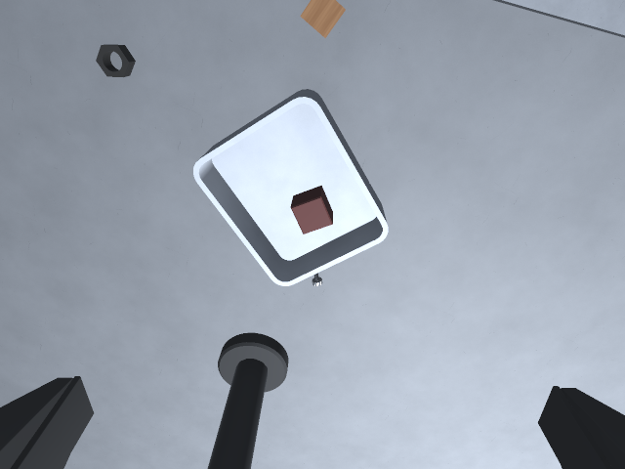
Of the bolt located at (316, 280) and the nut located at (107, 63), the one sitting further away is the bolt.
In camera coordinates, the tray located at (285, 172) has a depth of 16 in.
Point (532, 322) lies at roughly 19 in from the camera.
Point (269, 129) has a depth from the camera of 15 in.
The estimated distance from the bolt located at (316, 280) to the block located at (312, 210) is 4 in.
